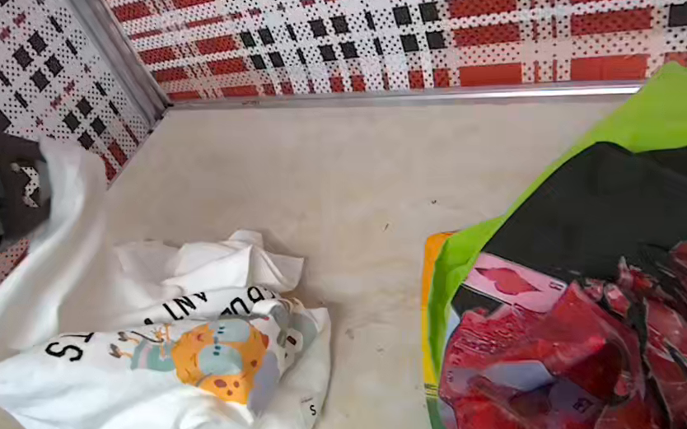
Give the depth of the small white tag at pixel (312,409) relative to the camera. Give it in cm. 41.7 cm, roughly.
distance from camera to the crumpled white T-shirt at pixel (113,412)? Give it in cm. It's about 34.8 cm away.
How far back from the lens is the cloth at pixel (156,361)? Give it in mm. The depth is 355 mm.
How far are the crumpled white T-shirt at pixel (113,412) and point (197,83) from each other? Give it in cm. About 59.0 cm.
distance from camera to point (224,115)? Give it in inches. Around 30.3 in.
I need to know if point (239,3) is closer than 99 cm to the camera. Yes.
